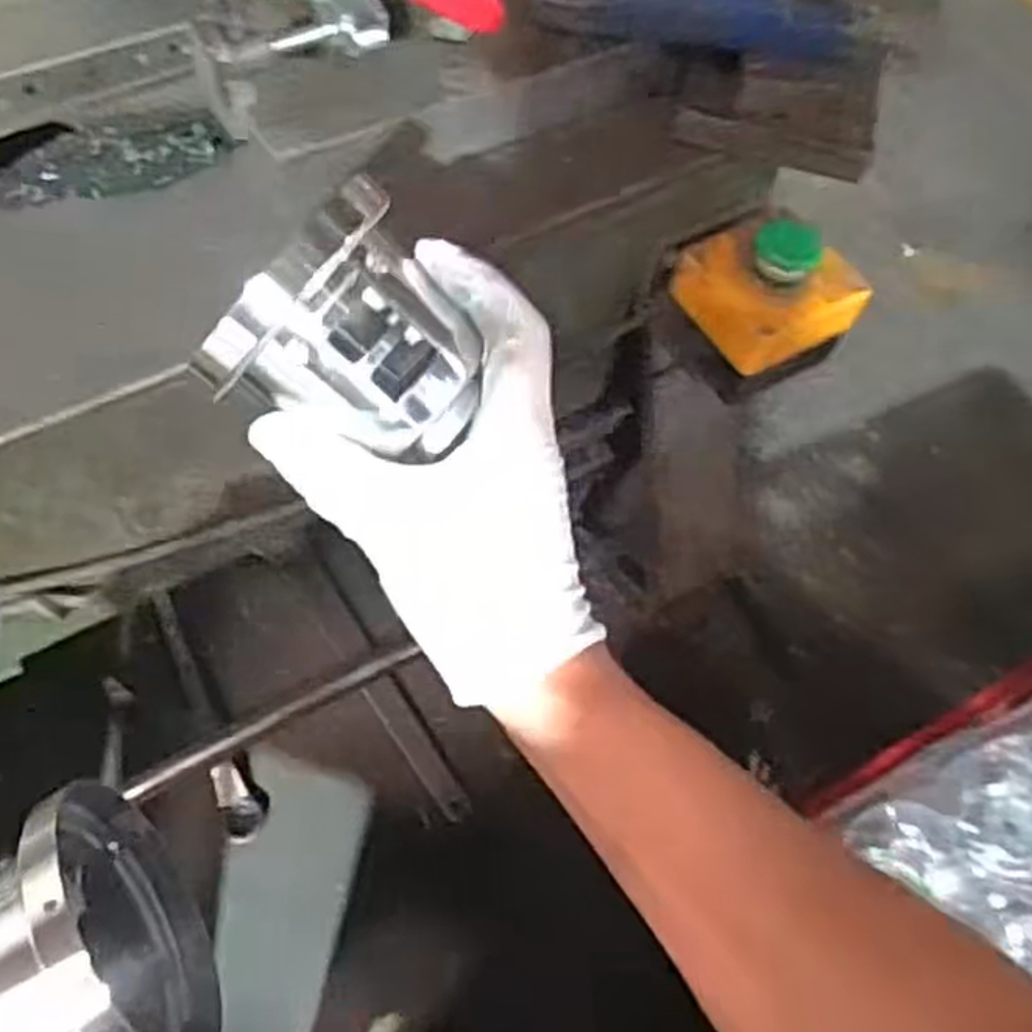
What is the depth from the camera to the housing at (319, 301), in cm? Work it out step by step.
Edge pixels: (268, 262), (458, 446)
Real span across the line of sight ≈ 9.1 cm
Span in pixels = √((458 - 268)² + (446 - 262)²) = 264 px
Focal length ≈ 1030 px
Distance = focal length · real span / span in pixels = 1030 · 9.1 / 264 = 35.5 cm
